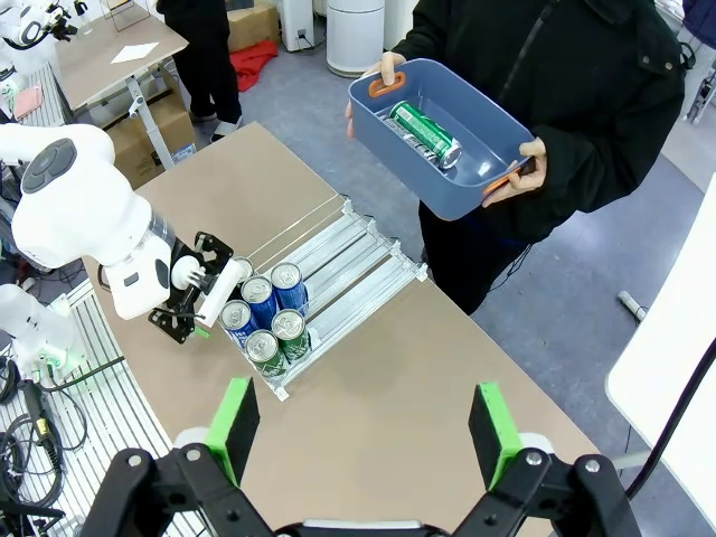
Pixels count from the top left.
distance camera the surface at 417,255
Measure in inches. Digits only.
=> 74.7
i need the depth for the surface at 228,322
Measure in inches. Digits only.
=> 24.2
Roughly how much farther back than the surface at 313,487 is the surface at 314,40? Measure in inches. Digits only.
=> 82.5
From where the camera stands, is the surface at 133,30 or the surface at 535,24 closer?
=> surface at 535,24
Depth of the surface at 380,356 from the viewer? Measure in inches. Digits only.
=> 29.0
